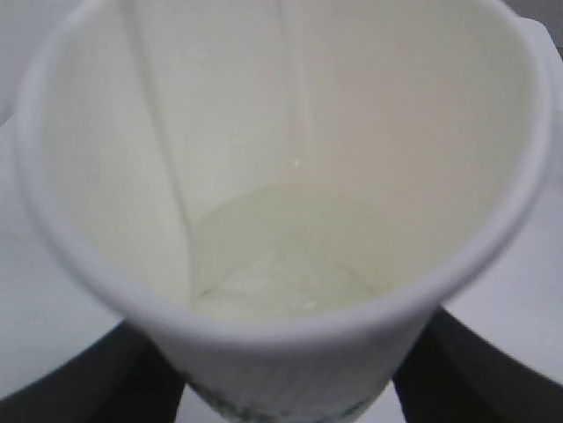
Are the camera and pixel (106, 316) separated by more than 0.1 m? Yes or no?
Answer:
yes
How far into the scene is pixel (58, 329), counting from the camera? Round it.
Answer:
approximately 0.29 m
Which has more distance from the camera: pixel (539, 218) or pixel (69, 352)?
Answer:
pixel (539, 218)
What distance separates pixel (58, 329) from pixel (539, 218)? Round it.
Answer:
approximately 0.35 m
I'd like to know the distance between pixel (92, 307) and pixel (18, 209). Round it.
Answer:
approximately 0.14 m
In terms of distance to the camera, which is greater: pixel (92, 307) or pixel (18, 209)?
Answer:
pixel (18, 209)
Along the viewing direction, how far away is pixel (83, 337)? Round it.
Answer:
approximately 0.28 m
